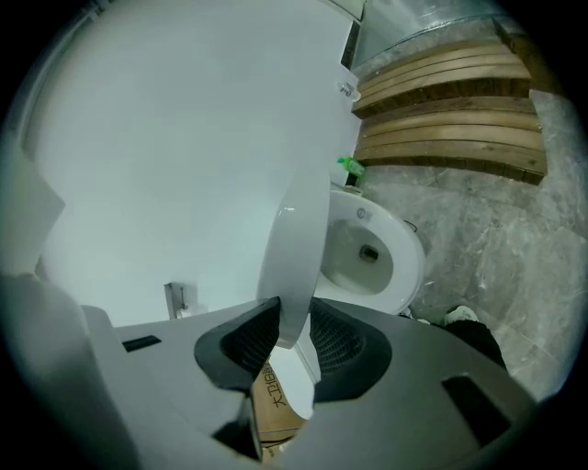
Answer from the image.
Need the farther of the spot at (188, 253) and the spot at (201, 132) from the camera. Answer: the spot at (188, 253)
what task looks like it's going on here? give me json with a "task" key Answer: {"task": "moving the toilet lid or seat"}
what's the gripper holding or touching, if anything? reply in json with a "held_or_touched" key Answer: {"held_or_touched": "white toilet lid or seat"}
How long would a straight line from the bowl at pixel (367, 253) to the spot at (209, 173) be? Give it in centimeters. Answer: around 85.8cm
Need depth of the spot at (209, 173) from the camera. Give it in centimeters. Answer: around 58.4cm
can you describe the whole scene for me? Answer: it's a wide fisheye view of a bathroom, with a white toilet near the middle and a big plain white wall beside it. wooden slatted steps or benches sit on a grey marbled tile floor, with a small green bottle near them. part of a cardboard box and someone's shoe show up too.
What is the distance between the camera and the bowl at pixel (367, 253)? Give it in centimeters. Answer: around 61.0cm
